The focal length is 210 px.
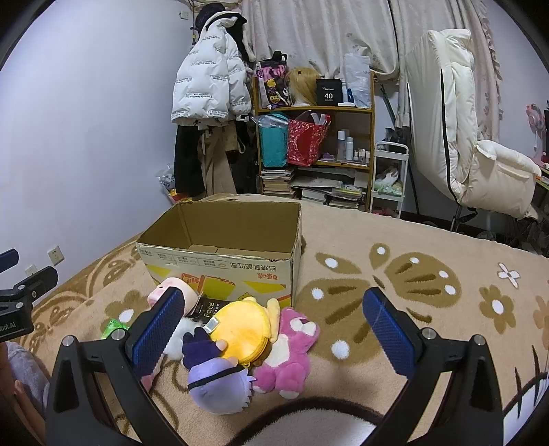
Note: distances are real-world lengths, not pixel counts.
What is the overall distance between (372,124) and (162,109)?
1.296 metres

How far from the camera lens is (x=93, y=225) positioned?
89.7 cm

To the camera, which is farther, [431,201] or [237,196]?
[431,201]

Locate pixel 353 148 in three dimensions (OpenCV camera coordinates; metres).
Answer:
(0.478, -0.474, 1.148)

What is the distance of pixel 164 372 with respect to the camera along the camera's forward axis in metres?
0.203

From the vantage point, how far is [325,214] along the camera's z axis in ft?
1.884

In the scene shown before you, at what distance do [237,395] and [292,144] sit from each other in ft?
3.717

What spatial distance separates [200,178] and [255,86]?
662mm

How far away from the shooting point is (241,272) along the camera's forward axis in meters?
0.256

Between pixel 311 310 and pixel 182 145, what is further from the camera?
pixel 182 145

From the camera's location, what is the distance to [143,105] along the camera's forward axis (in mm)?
992

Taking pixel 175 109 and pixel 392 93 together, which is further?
pixel 392 93

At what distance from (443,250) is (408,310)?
233 mm

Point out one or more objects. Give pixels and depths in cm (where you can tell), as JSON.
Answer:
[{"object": "cluttered shelf", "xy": [315, 144], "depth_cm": 106.0}, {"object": "white padded chair", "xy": [463, 136]}, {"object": "magenta plush", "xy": [292, 354], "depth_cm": 20.3}, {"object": "purple plush", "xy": [216, 380], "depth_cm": 16.6}, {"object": "yellow round pouch", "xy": [239, 329], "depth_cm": 21.7}]

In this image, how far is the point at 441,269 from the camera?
32.5 centimetres

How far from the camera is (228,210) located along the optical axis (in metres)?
0.380

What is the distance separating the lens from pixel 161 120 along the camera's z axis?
114.0 cm

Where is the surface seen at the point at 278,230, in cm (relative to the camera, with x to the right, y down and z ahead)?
(0.8, 0.6, 38.1)
